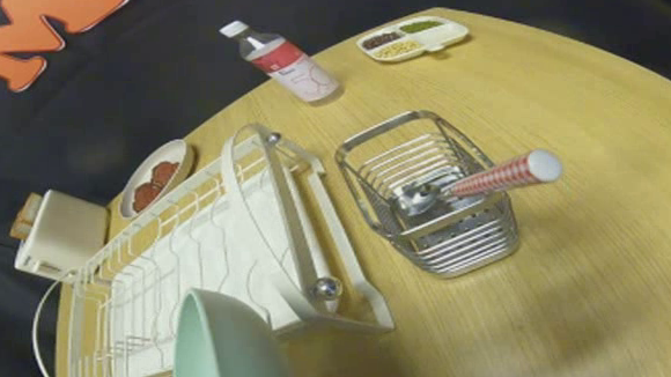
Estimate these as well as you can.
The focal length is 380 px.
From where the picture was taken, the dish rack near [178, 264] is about 45.5 cm away.
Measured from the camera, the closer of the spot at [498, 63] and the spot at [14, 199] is the spot at [498, 63].
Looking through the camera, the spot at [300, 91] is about 50.0 cm away.
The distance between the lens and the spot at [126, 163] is 78.5 cm.
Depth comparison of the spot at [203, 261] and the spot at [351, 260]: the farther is the spot at [203, 261].
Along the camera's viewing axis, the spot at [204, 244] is 44.7 cm out.
